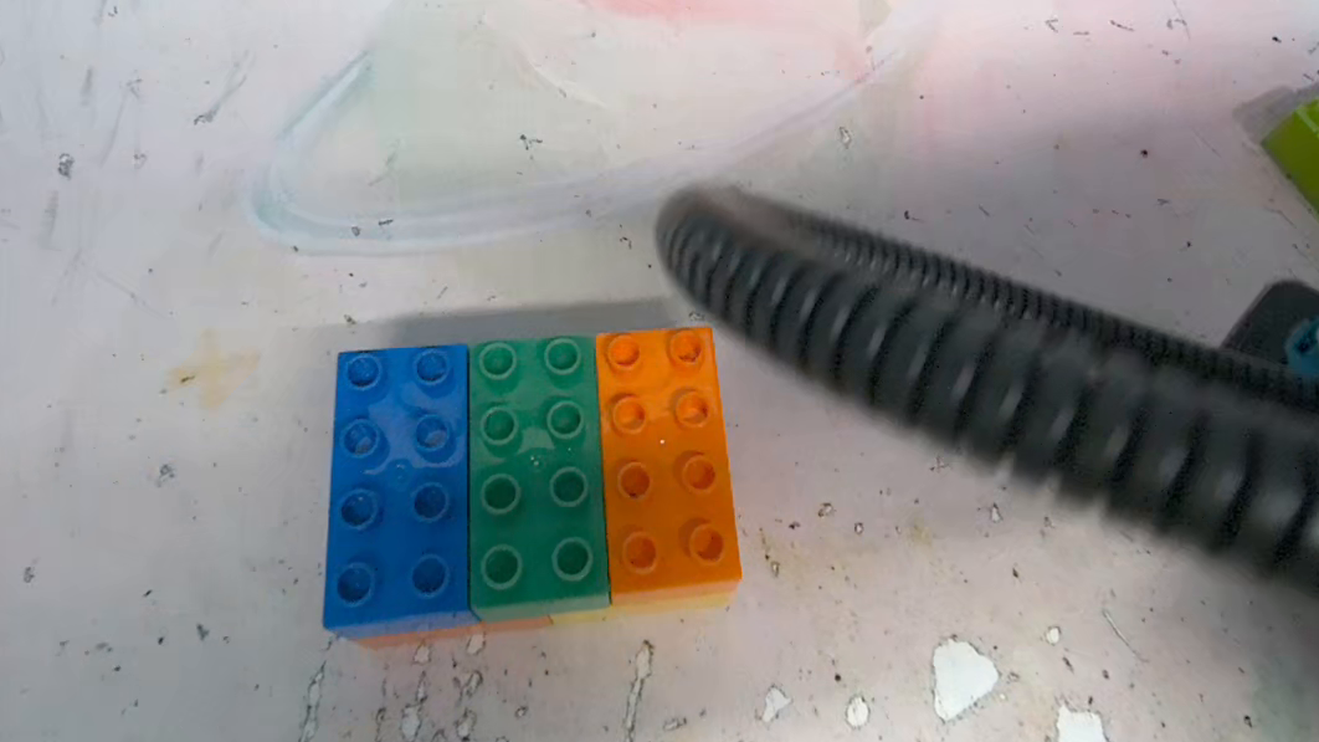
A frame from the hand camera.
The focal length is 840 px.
### Tell me how far into the scene the orange brick at pixel <663, 410> sits, measured from the camera. No need to be exact.
Roughly 9 in

### Would the green brick at pixel <539, 545> make it through a 2 in-wide passage? (yes/no)
Yes

### Could you tell me whether the orange brick at pixel <663, 410> would fit into a gap 0.6 in wide? (yes/no)
No

### Planning a pinch grasp: is the blue brick at pixel <398, 446> narrower than the 0.6 in finger gap? (yes/no)
No

